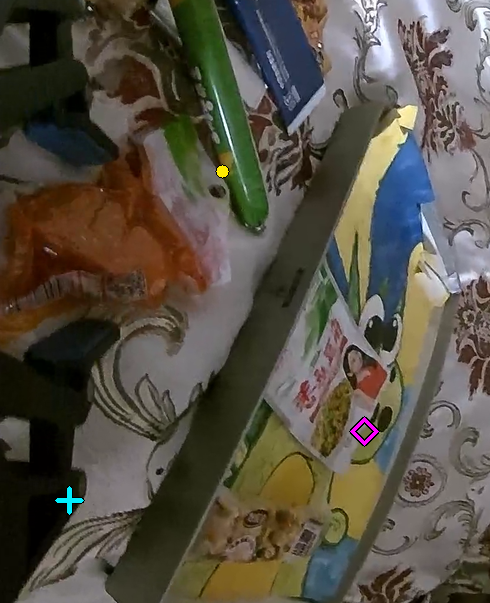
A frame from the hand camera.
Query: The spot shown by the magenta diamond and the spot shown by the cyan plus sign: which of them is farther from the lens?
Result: the spot shown by the magenta diamond
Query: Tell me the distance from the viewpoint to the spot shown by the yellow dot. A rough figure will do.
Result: 20cm
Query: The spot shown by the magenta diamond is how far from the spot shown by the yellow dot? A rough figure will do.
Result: 26cm
